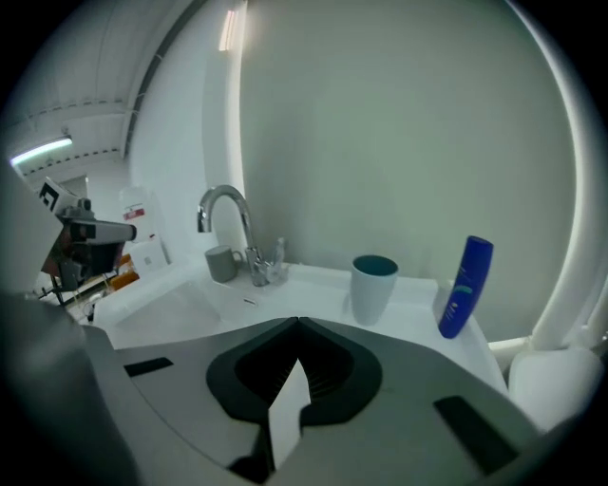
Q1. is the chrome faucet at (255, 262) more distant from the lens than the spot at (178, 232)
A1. No.

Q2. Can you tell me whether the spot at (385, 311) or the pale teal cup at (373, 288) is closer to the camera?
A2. The pale teal cup at (373, 288).

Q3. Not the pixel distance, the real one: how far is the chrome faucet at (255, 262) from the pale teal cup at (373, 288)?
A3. 10.9 in.

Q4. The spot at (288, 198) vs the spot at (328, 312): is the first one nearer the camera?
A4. No.

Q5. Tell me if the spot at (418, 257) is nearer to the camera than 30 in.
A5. Yes.

